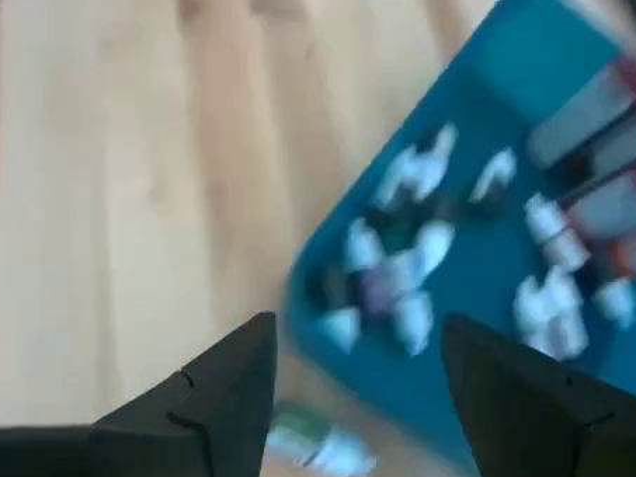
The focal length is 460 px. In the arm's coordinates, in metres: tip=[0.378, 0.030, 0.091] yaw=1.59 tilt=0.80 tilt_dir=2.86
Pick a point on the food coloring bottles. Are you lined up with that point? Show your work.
Food coloring bottles: pixel (406, 282)
Spot straight below the gripper: (269, 380)
Gap right in the picture ≈ 0.059 m
Gap up in the picture ≈ 0.046 m
Picture right, in the arm's axes = (cos(yaw), sin(yaw)) = (cos(1.59), sin(1.59)) = (-0.019, 1.000)
Picture up, in the arm's axes = (-sin(yaw), cos(yaw)) = (-1.000, -0.019)
Move = gap right × picture right + gap up × picture up = 0.059 × (-0.019, 1.000) + 0.046 × (-1.000, -0.019) = (-0.047, 0.058) m
New position = tip + move = (0.378, 0.030) + (-0.047, 0.058) = (0.331, 0.088) m
Distance to move = √((-0.047)² + 0.058²) = 0.075 m
Lined up (within 0.02 m)? 0.075 ≥ 0.02, so no
